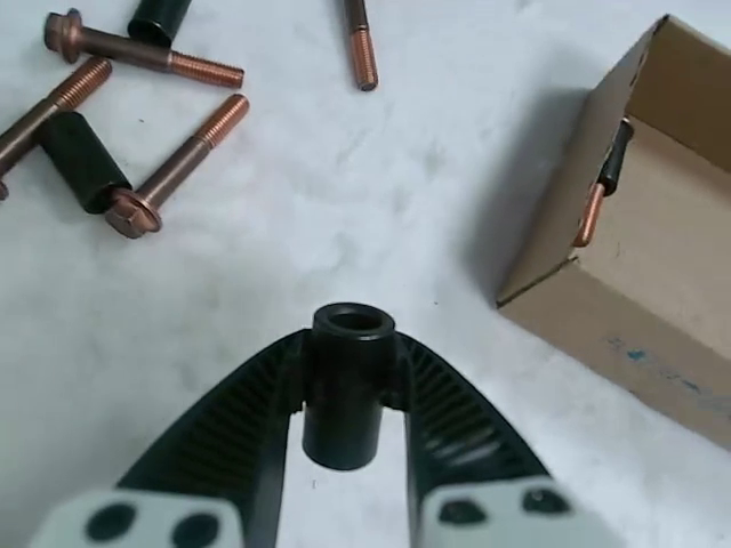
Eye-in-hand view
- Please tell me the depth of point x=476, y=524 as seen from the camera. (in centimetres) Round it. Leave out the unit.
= 7
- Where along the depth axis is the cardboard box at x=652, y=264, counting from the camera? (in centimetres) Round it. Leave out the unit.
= 23
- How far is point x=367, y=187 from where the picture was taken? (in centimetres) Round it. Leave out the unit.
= 22
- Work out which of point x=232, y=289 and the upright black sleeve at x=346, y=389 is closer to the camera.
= upright black sleeve at x=346, y=389
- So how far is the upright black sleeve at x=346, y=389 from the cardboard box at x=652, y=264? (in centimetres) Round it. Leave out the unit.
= 18
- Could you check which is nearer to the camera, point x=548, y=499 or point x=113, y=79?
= point x=548, y=499
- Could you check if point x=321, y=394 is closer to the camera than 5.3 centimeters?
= Nope
